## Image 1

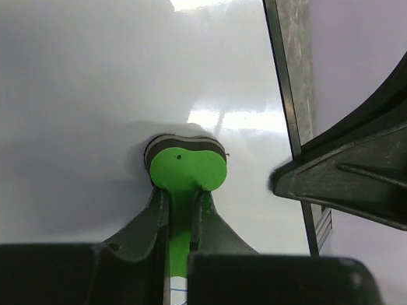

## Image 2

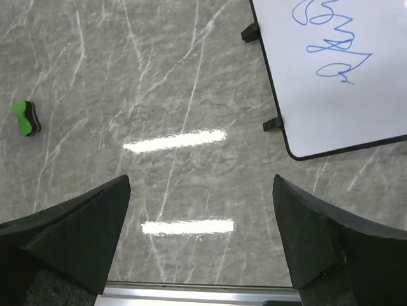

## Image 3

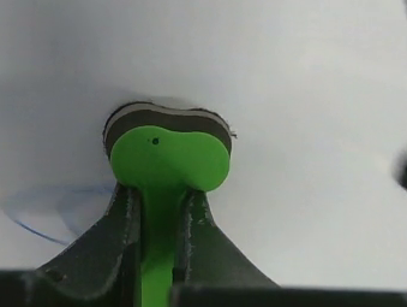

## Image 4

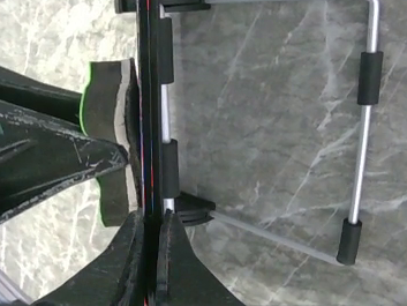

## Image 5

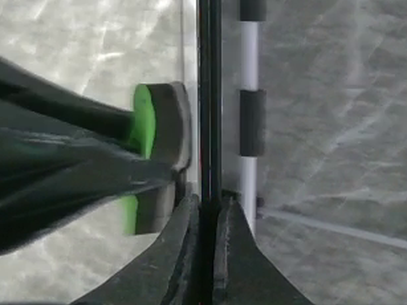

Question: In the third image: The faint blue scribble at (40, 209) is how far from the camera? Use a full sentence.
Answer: Along the camera's viewing axis, the faint blue scribble at (40, 209) is 16.6cm out.

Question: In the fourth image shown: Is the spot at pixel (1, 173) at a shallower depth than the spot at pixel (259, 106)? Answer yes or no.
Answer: Yes.

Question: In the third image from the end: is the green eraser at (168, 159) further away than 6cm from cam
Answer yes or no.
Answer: Yes.

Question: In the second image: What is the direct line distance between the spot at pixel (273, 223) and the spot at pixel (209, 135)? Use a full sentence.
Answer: The Euclidean distance from the spot at pixel (273, 223) to the spot at pixel (209, 135) measures 17.2cm.

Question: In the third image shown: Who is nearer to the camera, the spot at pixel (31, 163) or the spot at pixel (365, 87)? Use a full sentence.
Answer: Looking at the spot at pixel (31, 163) and the spot at pixel (365, 87), what sits nearer the lens is the spot at pixel (365, 87).

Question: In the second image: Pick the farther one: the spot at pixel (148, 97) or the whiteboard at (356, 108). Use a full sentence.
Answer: Out of the spot at pixel (148, 97) and the whiteboard at (356, 108), the one further from the camera is the spot at pixel (148, 97).

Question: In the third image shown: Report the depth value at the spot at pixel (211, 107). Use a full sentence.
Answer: The photo places the spot at pixel (211, 107) at a depth of 13.9cm.

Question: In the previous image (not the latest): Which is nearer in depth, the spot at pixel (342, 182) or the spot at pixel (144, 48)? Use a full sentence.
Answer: Between the spot at pixel (342, 182) and the spot at pixel (144, 48), the one that comes first in depth is the spot at pixel (144, 48).

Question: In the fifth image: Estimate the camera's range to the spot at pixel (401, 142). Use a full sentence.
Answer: The photo places the spot at pixel (401, 142) at a depth of 27.4cm.

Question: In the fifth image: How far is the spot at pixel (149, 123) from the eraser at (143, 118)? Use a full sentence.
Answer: The spot at pixel (149, 123) and the eraser at (143, 118) sit about 0.5cm from each other.

